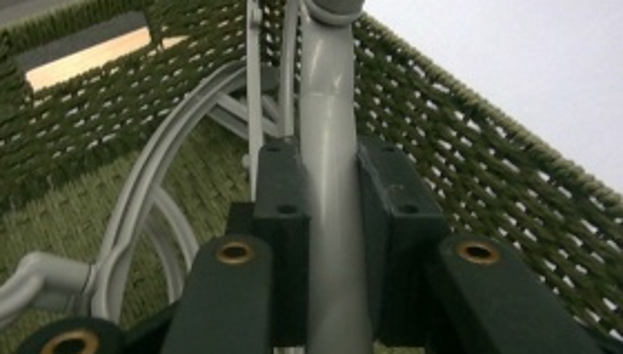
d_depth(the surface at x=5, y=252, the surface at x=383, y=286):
8.1in.
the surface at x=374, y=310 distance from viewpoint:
3.3in.
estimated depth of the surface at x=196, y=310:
2.4in.
